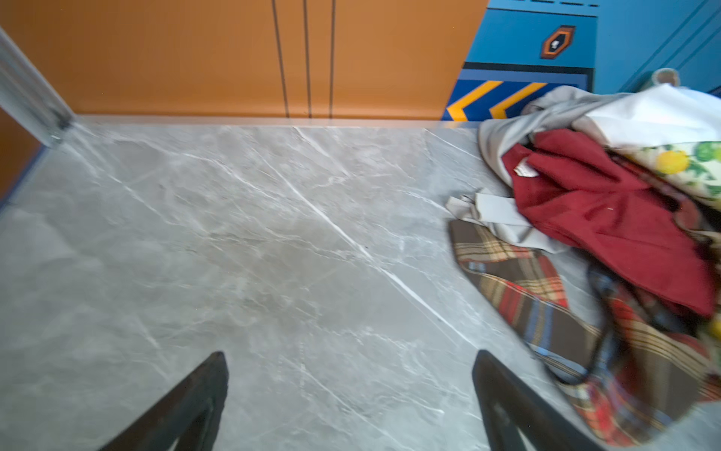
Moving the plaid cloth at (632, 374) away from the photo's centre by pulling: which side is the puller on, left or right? Right.
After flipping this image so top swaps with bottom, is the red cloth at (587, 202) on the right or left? Right.
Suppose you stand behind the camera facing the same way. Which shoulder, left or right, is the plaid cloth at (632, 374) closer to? Right.
